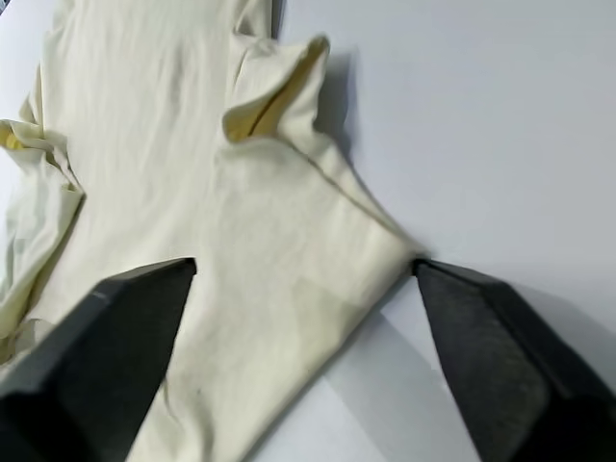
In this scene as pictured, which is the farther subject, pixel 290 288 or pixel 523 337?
pixel 290 288

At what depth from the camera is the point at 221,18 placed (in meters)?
0.157

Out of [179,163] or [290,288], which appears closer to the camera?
[290,288]

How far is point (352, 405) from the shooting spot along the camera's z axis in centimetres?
10.2

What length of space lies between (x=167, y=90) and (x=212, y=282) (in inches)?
4.96

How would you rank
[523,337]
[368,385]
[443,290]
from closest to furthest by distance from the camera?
[523,337]
[443,290]
[368,385]

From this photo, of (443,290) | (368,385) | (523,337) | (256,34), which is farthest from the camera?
(256,34)

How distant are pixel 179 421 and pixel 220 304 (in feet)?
0.197

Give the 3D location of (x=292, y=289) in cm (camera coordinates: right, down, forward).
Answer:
(-0.6, 1.7, 11.7)

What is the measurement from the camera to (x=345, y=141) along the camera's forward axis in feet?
0.366

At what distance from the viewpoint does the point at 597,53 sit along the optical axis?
0.249ft

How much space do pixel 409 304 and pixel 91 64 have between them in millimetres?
329

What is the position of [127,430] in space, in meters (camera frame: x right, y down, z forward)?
(-0.041, 0.042, 0.067)

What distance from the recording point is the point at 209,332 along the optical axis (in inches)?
5.45

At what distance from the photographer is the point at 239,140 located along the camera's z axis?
0.127m

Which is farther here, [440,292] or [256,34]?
[256,34]

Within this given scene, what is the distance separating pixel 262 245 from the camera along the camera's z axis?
5.03 inches

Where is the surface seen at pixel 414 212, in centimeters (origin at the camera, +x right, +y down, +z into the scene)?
(3.5, -1.2, 9.6)

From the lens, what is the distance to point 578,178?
7.7 cm

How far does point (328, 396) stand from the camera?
0.107 meters

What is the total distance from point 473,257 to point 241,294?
0.093 meters

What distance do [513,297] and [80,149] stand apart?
1.034 ft

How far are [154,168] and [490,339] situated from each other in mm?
193
